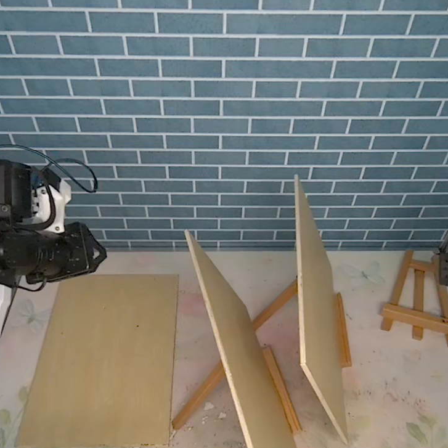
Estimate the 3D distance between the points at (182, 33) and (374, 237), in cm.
72.1
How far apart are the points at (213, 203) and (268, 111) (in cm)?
27.0
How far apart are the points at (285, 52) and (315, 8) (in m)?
0.088
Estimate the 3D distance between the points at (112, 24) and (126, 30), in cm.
2.6
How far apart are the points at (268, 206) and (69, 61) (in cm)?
55.5
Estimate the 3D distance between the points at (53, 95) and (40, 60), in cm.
6.5
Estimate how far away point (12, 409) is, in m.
0.935
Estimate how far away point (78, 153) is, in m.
1.037
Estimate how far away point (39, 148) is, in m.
1.031
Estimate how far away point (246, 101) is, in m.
0.943
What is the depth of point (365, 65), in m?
0.889
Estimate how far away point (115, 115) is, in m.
0.970
